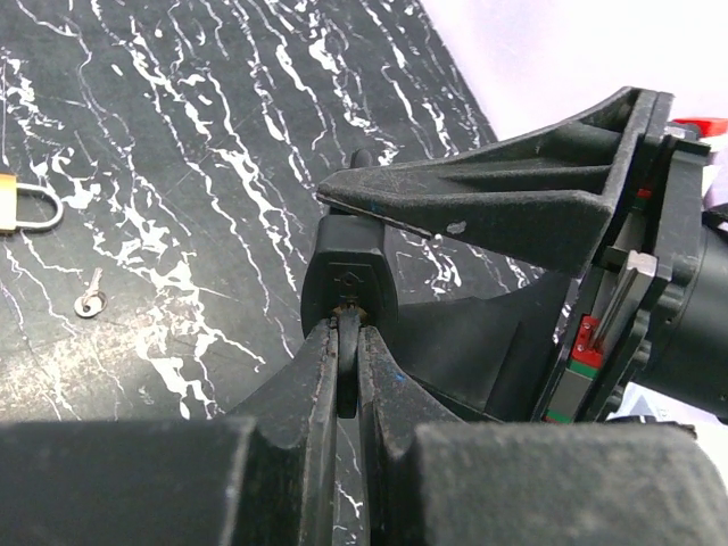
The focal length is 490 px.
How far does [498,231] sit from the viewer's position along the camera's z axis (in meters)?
0.126

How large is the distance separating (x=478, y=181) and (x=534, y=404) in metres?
0.080

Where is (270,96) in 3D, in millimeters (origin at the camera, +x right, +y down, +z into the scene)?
(-88, -166, 461)

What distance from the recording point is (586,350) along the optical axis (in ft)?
0.448

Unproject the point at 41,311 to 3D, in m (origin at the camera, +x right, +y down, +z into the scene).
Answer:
(-0.195, 0.023, 0.292)

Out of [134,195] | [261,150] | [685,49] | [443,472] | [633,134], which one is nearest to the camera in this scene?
[443,472]

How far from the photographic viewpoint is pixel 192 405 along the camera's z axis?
1.064 feet

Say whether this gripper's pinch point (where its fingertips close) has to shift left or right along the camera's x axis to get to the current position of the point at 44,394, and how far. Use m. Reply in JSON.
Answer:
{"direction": "left", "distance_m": 0.180}

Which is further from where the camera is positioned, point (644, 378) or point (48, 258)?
point (48, 258)

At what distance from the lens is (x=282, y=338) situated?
0.381 m

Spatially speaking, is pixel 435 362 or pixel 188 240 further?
pixel 188 240

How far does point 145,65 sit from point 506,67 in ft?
1.549

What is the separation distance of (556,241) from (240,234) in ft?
1.010

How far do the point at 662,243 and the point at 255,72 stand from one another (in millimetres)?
420

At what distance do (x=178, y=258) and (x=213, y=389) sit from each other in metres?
0.097

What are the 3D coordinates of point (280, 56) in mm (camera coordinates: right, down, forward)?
(-83, -215, 486)

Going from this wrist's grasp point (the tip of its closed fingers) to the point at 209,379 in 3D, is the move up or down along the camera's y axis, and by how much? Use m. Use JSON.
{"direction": "down", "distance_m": 0.054}

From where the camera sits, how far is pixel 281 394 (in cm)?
9.1

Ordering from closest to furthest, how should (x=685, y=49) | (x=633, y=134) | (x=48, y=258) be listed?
(x=633, y=134) < (x=48, y=258) < (x=685, y=49)

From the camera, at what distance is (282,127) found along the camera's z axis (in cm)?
45.6

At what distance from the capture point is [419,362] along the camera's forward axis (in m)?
0.175

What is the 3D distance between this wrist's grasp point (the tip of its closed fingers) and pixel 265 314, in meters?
0.241

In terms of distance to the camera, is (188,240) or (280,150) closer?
(188,240)

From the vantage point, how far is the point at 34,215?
0.307m

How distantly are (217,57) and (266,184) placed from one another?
5.06 inches

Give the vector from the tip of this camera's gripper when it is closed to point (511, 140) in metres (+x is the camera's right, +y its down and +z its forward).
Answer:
(0.053, -0.062, 0.012)

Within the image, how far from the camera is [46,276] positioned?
11.79 inches
